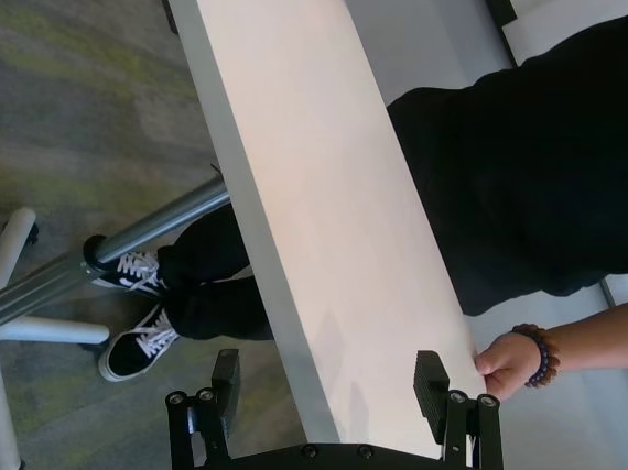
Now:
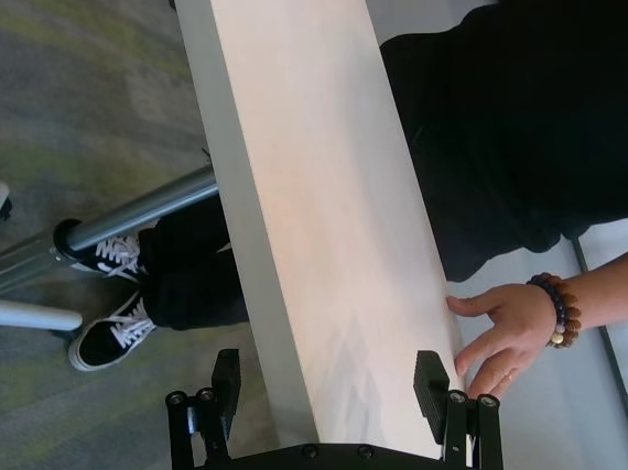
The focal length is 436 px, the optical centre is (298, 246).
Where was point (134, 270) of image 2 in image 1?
[154, 283]
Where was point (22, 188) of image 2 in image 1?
[47, 213]
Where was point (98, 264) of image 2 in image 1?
[120, 280]
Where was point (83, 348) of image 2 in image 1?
[111, 359]
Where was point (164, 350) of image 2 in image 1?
[187, 359]
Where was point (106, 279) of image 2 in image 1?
[128, 293]
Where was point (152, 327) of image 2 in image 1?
[175, 336]
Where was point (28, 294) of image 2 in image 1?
[57, 311]
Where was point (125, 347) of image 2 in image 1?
[150, 356]
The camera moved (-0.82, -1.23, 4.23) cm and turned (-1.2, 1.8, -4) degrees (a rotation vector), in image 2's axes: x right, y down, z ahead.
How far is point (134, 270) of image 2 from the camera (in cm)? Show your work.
Same point in image 1: (154, 283)
Lens distortion: small
Corrected for the turn = (154, 283) rotated by (1.2, -1.8, 4) degrees = (137, 263)
Parallax in y = 263 − 270 = -7 px, too small to triangulate
Depth ≈ 98.5 cm
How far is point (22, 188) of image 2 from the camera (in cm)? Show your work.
Same point in image 1: (47, 213)
Lens distortion: small
Corrected for the turn = (47, 213) rotated by (1.2, -1.8, 4) degrees = (31, 185)
Parallax in x = 31 − 22 = 9 px, too small to triangulate
Depth ≈ 90.1 cm
